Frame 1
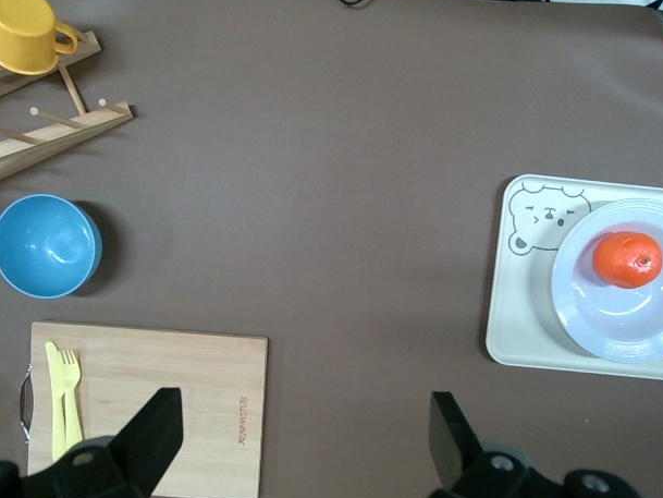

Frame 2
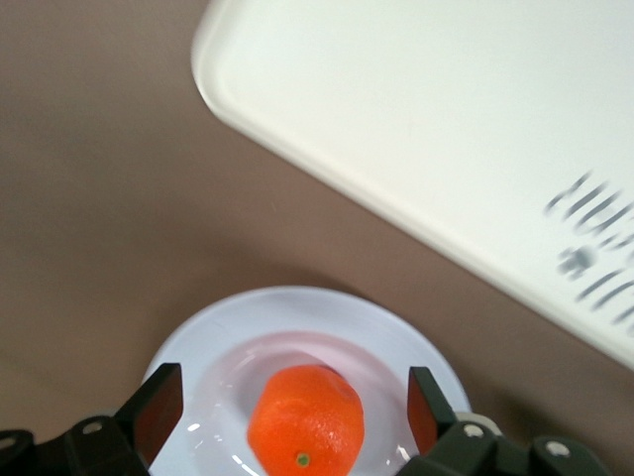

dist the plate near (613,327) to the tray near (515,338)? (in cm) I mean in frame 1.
14 centimeters
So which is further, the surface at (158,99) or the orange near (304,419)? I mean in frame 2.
the surface at (158,99)
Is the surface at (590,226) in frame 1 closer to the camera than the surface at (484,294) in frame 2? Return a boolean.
false
